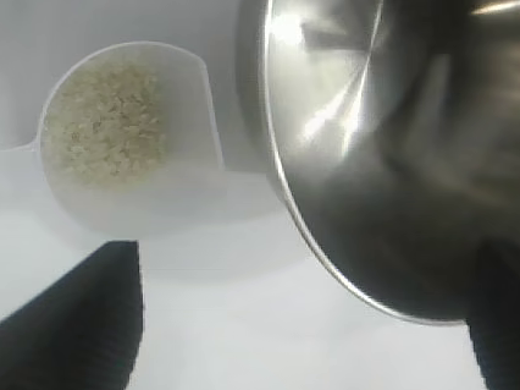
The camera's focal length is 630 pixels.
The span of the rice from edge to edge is 5.4 cm.
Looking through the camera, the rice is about 29.6 cm away.
